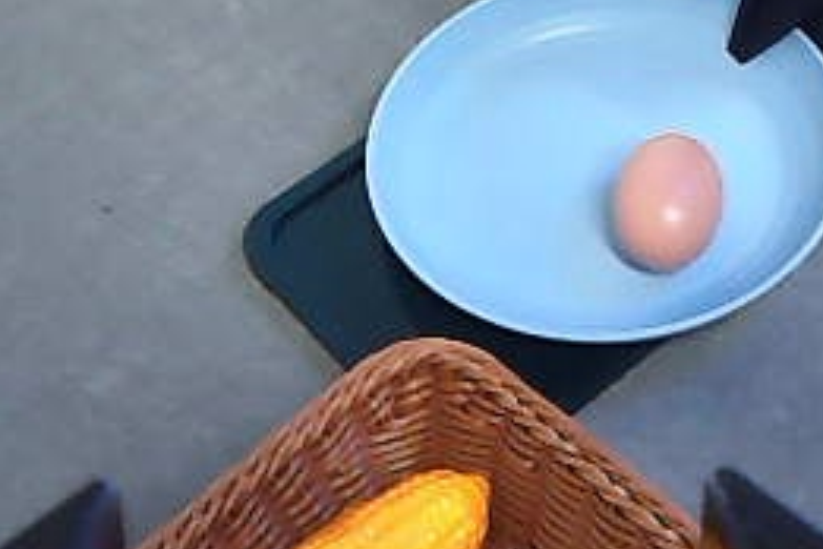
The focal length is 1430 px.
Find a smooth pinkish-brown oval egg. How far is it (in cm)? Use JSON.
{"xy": [670, 184], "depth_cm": 58.9}
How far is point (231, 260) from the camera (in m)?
0.63
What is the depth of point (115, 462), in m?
0.58
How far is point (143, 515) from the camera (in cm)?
56.0
